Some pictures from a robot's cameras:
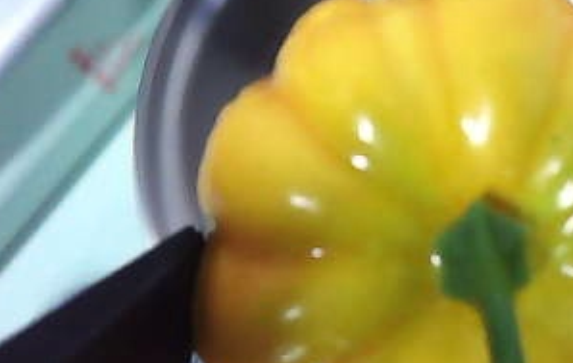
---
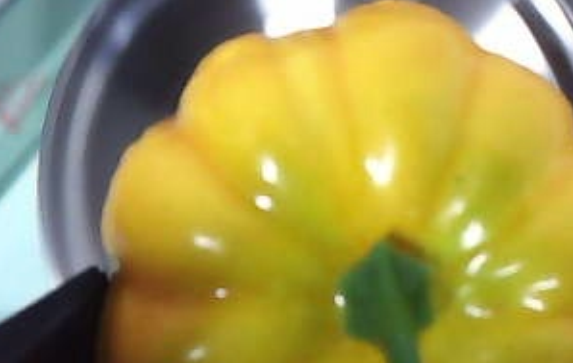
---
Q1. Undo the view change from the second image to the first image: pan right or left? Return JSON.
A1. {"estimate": "right"}

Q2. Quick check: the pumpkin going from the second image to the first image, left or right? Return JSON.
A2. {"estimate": "right"}

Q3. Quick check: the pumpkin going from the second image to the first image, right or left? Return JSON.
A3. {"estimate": "right"}

